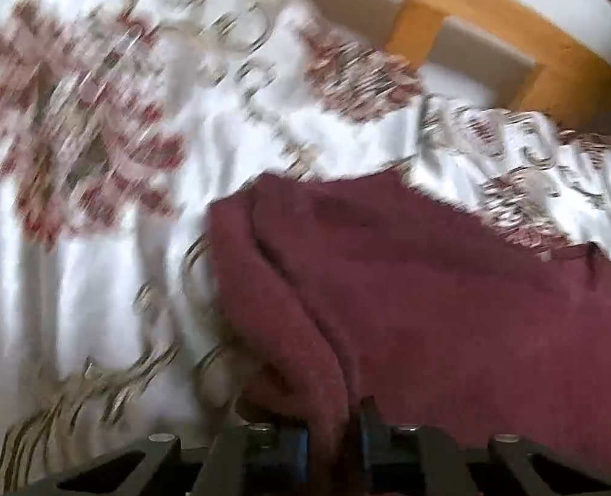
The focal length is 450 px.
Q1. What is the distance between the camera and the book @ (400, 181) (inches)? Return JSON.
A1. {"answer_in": null}

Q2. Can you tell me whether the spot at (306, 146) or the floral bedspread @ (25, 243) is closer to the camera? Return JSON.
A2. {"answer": "floral bedspread @ (25, 243)"}

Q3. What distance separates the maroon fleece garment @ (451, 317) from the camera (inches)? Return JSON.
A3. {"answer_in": 9.6}

